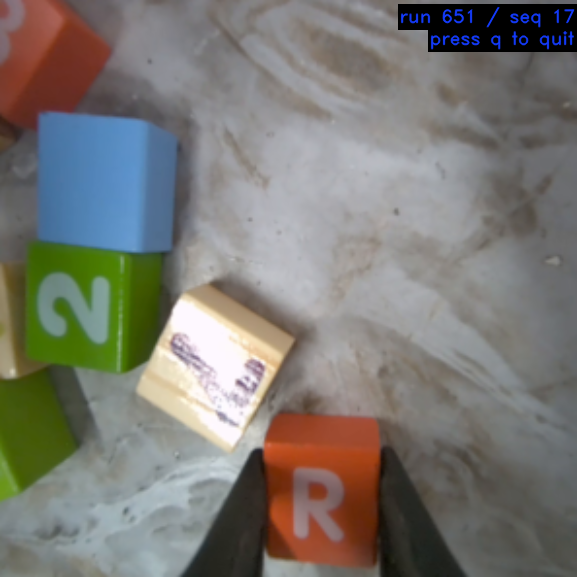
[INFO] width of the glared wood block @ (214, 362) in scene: 3.0 cm.
